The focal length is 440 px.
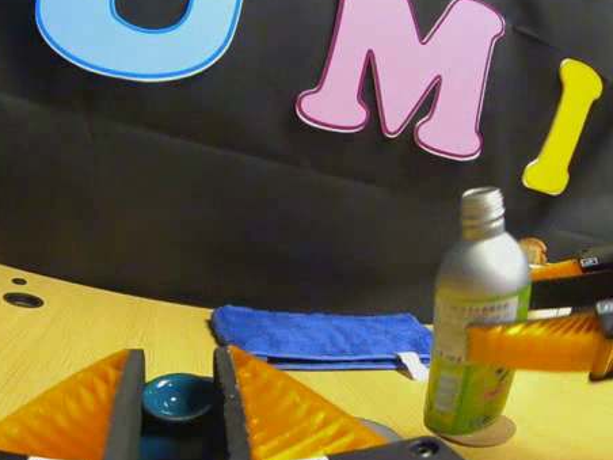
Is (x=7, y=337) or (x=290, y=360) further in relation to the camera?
(x=290, y=360)

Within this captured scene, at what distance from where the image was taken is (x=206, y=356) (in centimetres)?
47.7

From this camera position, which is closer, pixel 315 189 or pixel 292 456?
pixel 292 456

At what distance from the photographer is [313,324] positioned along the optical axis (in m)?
0.608

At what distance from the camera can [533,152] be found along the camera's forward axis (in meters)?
0.747

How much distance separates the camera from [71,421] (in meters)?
0.090

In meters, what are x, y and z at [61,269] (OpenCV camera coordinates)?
(-0.356, 0.081, 0.567)

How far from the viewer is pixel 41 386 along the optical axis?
11.49 inches

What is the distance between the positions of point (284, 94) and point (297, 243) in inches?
9.80

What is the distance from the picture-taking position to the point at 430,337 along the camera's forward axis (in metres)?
0.622

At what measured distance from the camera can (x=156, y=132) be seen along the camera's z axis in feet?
1.749

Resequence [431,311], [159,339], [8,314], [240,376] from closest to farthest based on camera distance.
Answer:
[240,376], [8,314], [159,339], [431,311]

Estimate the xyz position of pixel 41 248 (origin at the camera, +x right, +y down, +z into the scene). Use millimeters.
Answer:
(-382, 47, 548)

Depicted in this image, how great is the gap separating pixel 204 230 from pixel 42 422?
52.6 cm

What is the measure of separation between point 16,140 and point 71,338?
12.38 inches

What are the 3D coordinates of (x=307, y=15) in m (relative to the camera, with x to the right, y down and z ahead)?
(0.017, -0.344, 0.551)

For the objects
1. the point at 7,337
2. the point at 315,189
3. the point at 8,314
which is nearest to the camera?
the point at 7,337

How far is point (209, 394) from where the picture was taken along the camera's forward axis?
0.132 metres

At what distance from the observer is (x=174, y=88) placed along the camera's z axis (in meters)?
0.516

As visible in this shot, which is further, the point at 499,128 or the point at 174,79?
the point at 499,128

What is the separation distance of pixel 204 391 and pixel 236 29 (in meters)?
0.537

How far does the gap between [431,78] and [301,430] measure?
663 millimetres

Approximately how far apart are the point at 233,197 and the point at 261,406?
50.6 cm
